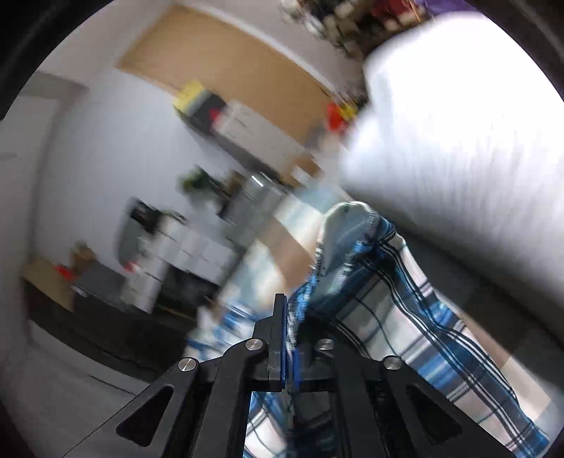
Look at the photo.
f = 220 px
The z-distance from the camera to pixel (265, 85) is one hundred fifty-seven centimetres.
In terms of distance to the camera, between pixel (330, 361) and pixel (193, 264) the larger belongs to pixel (193, 264).
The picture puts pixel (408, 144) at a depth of ten centimetres.
